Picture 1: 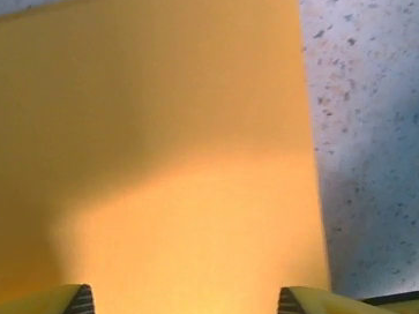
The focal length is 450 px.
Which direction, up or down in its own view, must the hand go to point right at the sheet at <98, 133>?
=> Nudge it up.
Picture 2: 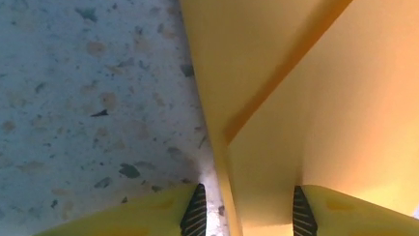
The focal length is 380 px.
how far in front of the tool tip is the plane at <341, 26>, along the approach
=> Approx. 0.4 in.
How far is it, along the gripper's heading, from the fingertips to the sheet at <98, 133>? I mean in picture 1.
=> 0.9 in along the approach axis.
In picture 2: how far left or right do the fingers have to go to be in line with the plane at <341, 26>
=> Looks like 0.8 in right.
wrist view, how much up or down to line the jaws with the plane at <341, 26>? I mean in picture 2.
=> 1.7 in up.
